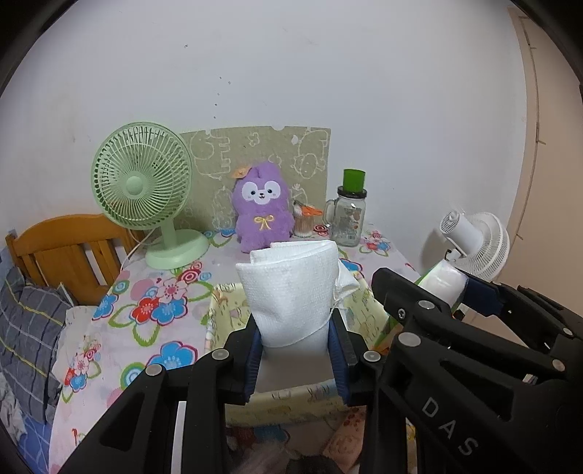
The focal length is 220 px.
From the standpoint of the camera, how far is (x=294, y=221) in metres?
0.548

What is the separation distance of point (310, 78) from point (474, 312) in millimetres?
1464

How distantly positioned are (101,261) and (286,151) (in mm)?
701

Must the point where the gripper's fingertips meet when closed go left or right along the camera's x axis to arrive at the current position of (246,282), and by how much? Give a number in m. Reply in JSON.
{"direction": "left", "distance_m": 0.020}

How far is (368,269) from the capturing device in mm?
468

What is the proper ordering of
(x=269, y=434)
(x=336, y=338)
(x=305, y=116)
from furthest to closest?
(x=305, y=116) → (x=269, y=434) → (x=336, y=338)

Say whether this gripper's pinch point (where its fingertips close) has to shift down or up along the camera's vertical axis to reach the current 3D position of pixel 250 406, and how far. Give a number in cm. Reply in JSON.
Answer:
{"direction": "down", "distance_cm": 8.7}

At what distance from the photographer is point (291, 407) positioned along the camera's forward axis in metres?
0.160

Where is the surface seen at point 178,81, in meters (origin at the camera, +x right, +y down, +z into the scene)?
(-0.291, -0.436, 0.381)

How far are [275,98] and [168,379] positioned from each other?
23.24 inches

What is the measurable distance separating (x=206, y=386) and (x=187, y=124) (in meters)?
0.597

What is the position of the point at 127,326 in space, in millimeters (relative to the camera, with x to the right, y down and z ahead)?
(-294, 126, 302)

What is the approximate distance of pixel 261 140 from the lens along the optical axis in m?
0.516

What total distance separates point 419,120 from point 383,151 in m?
0.182

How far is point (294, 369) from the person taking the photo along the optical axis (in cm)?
10.6

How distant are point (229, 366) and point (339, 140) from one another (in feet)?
1.991

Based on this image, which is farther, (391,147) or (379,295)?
(391,147)

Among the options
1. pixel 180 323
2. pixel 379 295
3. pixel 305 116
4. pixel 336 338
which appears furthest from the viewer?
pixel 305 116

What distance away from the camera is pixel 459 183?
0.662 m

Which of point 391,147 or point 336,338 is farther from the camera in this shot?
point 391,147

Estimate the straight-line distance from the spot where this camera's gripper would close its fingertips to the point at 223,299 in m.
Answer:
0.160

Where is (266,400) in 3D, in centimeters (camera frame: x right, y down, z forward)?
(-2.1, 11.5, 15.0)

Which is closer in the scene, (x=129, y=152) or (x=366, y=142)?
(x=129, y=152)

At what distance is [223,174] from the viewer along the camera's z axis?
1.786 ft

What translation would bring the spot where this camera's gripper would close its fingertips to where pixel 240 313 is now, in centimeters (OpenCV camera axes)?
(-7.1, 4.3, 15.6)

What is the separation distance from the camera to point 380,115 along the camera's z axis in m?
0.513

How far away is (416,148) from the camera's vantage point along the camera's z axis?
1.893 ft
